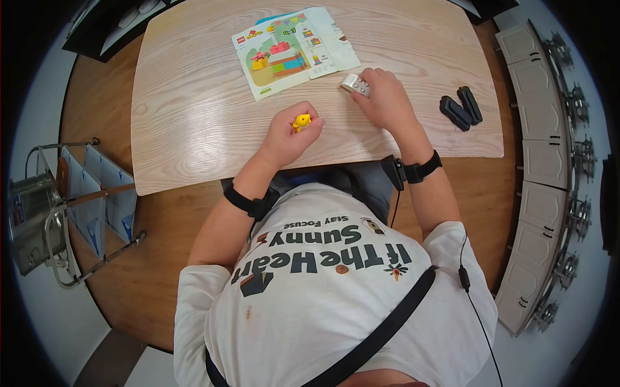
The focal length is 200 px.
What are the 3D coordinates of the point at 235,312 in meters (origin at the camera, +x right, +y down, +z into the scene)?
(-0.083, 0.116, 0.179)

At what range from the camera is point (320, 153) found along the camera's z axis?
38.5 cm

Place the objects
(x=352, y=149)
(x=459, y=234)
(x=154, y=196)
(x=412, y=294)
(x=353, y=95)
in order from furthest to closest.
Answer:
1. (x=154, y=196)
2. (x=352, y=149)
3. (x=353, y=95)
4. (x=459, y=234)
5. (x=412, y=294)

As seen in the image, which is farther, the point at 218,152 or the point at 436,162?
the point at 218,152

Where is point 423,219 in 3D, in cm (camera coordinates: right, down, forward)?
(21.8, 2.9, 35.1)

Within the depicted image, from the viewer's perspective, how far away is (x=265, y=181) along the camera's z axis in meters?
0.322

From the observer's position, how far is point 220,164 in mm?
374

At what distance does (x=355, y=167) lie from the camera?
600 mm

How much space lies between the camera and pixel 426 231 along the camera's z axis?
14.38 inches

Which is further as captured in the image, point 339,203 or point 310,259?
point 339,203

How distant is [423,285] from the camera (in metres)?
0.194

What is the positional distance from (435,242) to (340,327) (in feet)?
0.768

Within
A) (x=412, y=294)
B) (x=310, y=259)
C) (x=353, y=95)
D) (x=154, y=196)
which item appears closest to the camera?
(x=412, y=294)

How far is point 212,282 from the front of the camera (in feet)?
0.813

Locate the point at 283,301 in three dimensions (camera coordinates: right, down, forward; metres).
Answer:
(-0.029, 0.097, 0.182)

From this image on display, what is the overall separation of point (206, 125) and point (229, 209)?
0.664ft

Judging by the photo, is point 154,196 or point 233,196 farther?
point 154,196

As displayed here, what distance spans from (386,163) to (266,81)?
0.290 meters

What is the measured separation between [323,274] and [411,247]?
5.20 inches

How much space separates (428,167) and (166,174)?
0.543 meters

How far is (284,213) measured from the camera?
34.3 centimetres

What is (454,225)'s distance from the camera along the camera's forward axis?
29.3cm

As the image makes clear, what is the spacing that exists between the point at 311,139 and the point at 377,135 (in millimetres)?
180
